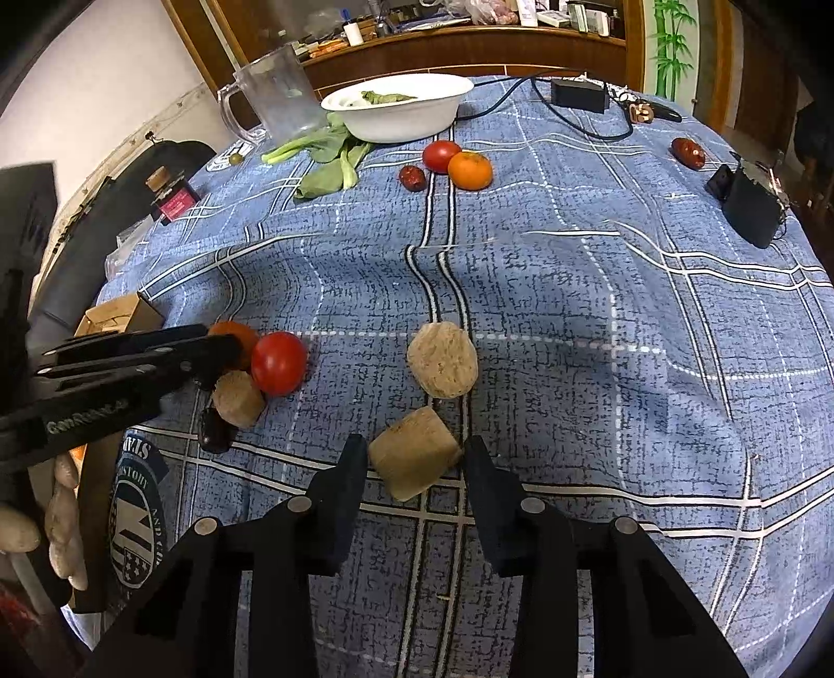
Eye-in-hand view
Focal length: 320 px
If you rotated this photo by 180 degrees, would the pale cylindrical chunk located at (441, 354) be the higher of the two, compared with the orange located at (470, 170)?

Yes

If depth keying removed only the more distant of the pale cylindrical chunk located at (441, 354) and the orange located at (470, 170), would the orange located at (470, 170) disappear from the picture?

Yes

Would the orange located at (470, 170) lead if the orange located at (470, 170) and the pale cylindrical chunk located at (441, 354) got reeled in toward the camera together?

No

